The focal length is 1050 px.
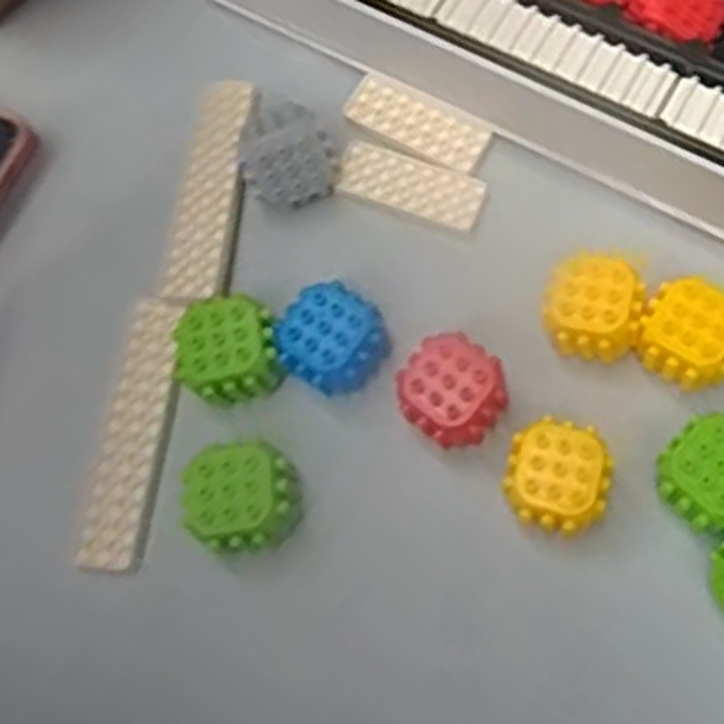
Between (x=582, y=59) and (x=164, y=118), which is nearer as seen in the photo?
(x=582, y=59)

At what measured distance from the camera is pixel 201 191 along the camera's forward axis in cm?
44.4

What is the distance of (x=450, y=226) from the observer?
431 mm

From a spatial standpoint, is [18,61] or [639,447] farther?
[18,61]

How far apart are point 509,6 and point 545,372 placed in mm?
148

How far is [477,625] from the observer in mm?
412

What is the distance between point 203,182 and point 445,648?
210 mm

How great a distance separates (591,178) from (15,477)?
0.849ft

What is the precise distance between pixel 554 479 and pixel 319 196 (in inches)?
6.16

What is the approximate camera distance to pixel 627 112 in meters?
0.383

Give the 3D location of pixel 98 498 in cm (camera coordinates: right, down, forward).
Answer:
(-9.6, 4.9, 42.3)

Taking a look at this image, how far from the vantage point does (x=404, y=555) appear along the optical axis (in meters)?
0.424

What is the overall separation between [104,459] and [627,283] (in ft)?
0.689

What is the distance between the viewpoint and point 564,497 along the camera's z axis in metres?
0.367

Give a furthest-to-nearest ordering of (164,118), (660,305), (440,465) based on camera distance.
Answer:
1. (164,118)
2. (440,465)
3. (660,305)

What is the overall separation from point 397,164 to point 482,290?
0.065 meters

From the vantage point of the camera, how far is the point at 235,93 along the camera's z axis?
0.460 metres

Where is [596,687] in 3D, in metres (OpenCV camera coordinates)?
(0.087, 0.117, 0.394)

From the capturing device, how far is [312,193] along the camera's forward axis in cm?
43.0

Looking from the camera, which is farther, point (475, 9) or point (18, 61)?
point (18, 61)

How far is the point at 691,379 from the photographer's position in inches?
14.89

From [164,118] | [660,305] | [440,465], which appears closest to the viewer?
[660,305]

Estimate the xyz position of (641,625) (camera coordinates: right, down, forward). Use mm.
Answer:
(104, 96, 393)
